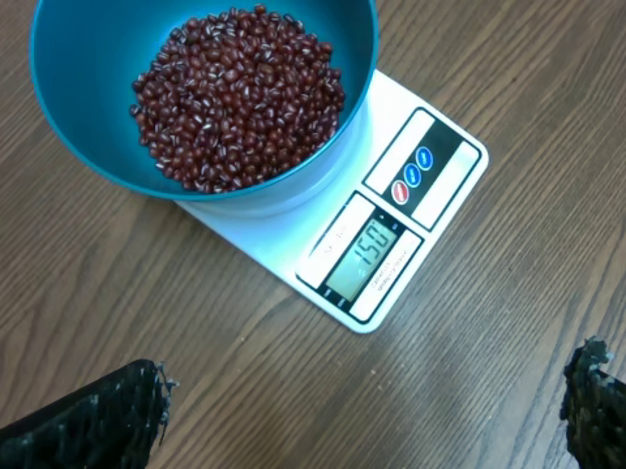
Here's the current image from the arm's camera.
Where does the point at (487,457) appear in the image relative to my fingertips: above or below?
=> Below.
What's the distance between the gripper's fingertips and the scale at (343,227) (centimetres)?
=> 17.9 centimeters.
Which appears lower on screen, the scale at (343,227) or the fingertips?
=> The fingertips.
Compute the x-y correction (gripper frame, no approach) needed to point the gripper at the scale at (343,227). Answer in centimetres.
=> Left by 1.6 centimeters; down by 4.2 centimeters.
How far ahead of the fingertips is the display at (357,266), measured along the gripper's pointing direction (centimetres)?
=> 16.2 centimeters.
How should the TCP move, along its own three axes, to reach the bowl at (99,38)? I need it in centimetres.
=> Left by 14.9 centimeters; up by 6.8 centimeters; forward by 18.5 centimeters.
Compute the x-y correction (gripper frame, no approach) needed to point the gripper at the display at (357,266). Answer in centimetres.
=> Left by 0.7 centimeters; down by 6.4 centimeters.
